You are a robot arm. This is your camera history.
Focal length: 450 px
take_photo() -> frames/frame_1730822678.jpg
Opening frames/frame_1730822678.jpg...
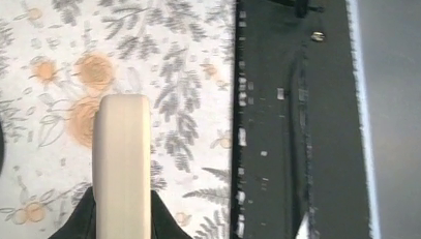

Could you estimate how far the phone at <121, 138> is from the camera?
0.098 m

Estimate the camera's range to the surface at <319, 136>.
0.398 m

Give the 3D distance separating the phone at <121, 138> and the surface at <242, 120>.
0.279 m

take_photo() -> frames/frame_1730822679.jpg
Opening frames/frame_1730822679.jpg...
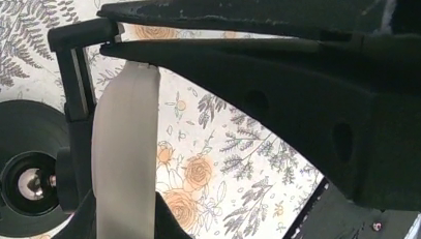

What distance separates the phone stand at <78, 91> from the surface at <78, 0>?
0.252 m

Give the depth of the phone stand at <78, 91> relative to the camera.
0.159 m

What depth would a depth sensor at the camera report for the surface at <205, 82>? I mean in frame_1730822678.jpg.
0.372 m

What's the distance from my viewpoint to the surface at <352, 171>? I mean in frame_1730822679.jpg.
0.086 m

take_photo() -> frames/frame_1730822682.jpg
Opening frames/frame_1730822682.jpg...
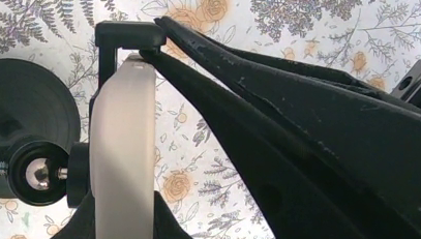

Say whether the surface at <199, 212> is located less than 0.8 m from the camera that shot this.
yes

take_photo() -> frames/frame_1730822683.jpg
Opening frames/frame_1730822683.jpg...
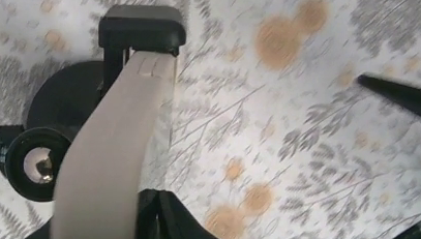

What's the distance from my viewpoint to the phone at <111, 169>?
0.075 m

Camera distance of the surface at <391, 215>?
0.483 m

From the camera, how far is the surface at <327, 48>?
0.435 m

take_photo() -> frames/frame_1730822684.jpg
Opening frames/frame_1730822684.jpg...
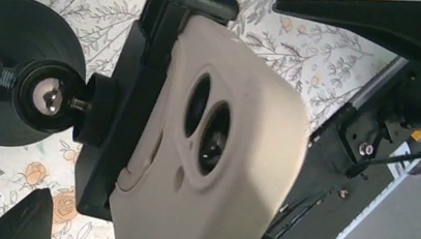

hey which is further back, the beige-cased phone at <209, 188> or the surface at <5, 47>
the surface at <5, 47>

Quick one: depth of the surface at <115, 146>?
0.147 m

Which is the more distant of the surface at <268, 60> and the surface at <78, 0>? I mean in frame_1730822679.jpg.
the surface at <78, 0>

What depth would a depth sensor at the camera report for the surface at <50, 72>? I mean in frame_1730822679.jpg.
0.366 m

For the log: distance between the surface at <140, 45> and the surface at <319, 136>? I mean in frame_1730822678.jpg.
0.170 m

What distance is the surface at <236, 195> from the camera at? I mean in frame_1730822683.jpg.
0.412 m

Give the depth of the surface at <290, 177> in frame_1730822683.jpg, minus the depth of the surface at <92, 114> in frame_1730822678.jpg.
0.116 m

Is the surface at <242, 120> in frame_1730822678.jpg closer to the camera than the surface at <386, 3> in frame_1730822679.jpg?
no

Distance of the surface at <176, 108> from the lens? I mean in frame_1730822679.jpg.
0.418 m

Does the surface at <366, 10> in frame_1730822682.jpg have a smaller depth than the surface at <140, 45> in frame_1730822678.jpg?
no

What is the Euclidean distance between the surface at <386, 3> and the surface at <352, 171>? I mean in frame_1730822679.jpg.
0.029 m

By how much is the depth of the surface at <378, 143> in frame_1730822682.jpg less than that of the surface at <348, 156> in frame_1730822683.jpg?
0.343 m

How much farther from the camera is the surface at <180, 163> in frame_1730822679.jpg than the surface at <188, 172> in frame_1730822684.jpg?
0.313 m

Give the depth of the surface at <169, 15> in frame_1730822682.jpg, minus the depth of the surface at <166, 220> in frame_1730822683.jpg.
0.296 m

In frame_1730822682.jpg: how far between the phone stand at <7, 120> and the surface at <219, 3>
0.224 m

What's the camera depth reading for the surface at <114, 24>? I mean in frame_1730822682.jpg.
0.150 m

